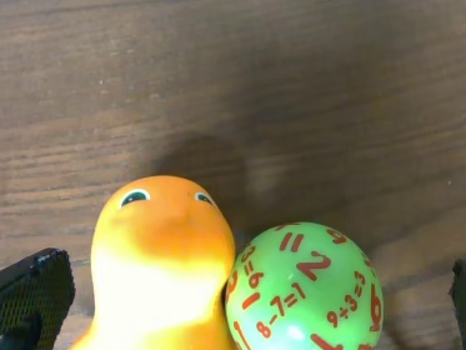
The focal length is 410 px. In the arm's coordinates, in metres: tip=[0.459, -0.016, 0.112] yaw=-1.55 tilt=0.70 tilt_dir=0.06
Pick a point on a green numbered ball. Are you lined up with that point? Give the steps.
Green numbered ball: at (305, 309)
Spot straight below the gripper: (263, 272)
Offset right in the picture ≈ 0.015 m
Offset up in the picture ≈ -0.011 m
Picture right, in the arm's axes = (cos(yaw), sin(yaw)) = (cos(-1.55), sin(-1.55)) = (0.021, -1.000)
Picture up, in the arm's axes = (-sin(yaw), cos(yaw)) = (1.000, 0.021)
Move = offset right · picture right + offset up · picture up = 0.015 · (0.021, -1.000) + (-0.011) · (1.000, 0.021) = (-0.011, -0.015) m
Goal = tip + move = (0.459, -0.016) + (-0.011, -0.015) = (0.448, -0.031) m
Distance to move = √((-0.011)² + (-0.015)²) = 0.019 m
Lined up (within 0.02 m)? 0.019 < 0.02, so yes
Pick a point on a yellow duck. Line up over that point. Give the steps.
Yellow duck: at (164, 241)
Spot straight below the gripper: (263, 272)
Offset right in the picture ≈ -0.038 m
Offset up in the picture ≈ 0.012 m
Picture right, in the arm's axes = (cos(yaw), sin(yaw)) = (cos(-1.55), sin(-1.55)) = (0.021, -1.000)
Picture up, in the arm's axes = (-sin(yaw), cos(yaw)) = (1.000, 0.021)
Move = offset right · picture right + offset up · picture up = -0.038 · (0.021, -1.000) + 0.012 · (1.000, 0.021) = (0.011, 0.038) m
Goal = tip + move = (0.459, -0.016) + (0.011, 0.038) = (0.470, 0.022) m
Distance to move = √(0.011² + 0.038²) = 0.040 m
Lined up before the move (within 0.02 m)? 0.040 ≥ 0.02, so no
